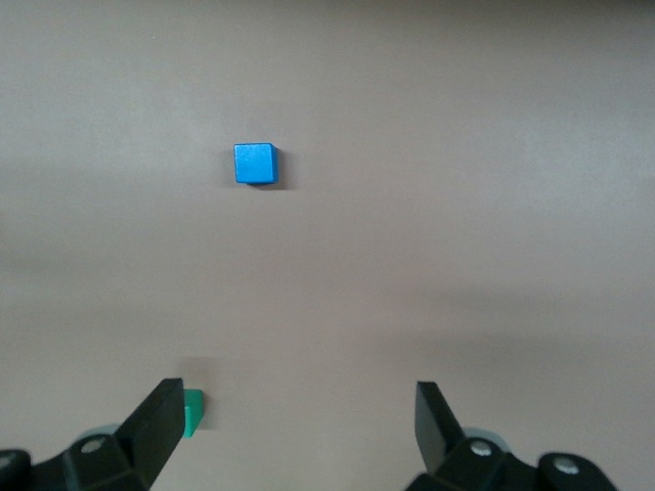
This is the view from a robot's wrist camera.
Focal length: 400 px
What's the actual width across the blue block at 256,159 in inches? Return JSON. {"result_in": 2.1}
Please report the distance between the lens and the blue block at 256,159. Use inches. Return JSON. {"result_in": 20.0}
